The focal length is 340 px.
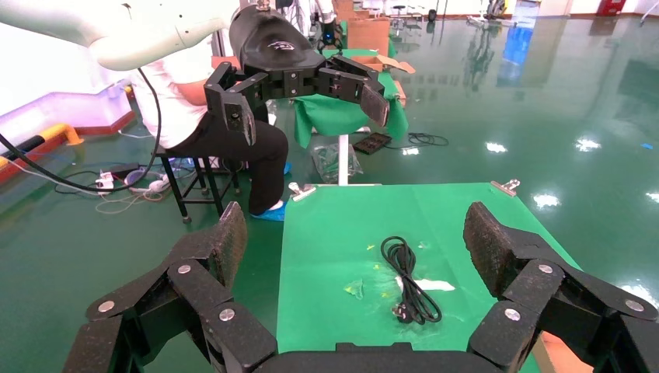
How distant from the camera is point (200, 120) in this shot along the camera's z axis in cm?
108.4

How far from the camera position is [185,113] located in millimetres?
1055

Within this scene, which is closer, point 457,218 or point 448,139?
point 457,218

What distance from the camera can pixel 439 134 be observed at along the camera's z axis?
99.47 inches

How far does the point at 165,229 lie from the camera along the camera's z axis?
1.535 meters

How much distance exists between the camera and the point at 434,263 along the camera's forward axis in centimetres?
65.8

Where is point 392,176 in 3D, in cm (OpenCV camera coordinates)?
(37.1, -8.2, 206.4)

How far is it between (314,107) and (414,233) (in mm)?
816

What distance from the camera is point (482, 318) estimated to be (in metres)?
0.559

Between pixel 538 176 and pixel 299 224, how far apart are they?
189.5cm

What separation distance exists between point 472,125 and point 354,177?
4.023 ft

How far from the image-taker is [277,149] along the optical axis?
1.287m

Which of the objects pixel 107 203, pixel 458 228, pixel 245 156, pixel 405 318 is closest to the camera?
pixel 405 318

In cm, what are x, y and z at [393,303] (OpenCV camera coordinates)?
(10.5, 19.3, 57.7)

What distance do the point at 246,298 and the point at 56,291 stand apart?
0.708 meters

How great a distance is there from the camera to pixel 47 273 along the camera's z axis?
4.330ft

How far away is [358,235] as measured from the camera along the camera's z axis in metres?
0.723

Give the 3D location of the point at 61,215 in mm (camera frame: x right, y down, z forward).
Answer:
(-1300, 122, 1610)

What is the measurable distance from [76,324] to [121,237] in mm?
431

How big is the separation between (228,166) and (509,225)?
1.489 metres

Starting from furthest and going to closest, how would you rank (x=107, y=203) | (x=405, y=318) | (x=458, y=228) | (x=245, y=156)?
(x=107, y=203) > (x=245, y=156) > (x=458, y=228) > (x=405, y=318)

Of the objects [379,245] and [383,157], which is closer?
[379,245]

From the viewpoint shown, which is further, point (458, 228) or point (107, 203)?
point (107, 203)
